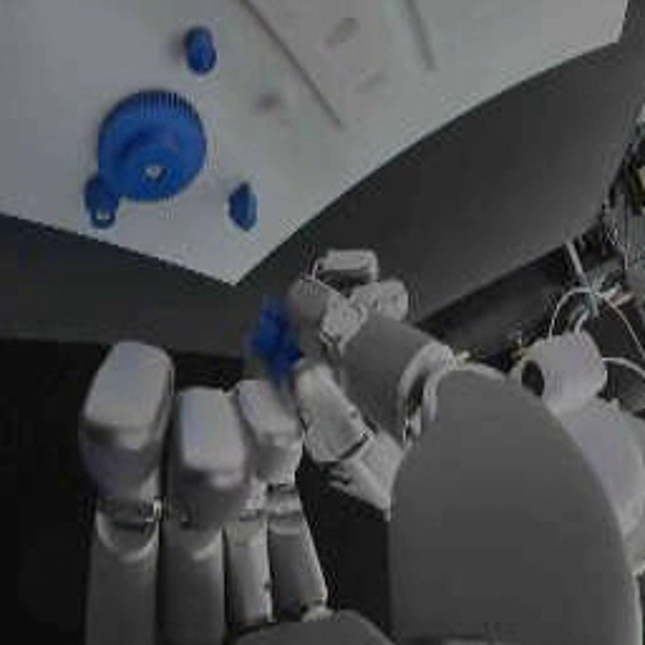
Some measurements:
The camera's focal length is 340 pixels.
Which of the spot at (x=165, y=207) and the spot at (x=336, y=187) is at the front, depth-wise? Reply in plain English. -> The spot at (x=165, y=207), I think.
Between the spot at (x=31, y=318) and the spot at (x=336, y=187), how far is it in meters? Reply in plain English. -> Looks like 0.285 metres.
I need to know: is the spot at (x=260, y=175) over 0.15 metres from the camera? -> yep
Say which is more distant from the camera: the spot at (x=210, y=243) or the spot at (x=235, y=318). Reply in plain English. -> Probably the spot at (x=235, y=318).
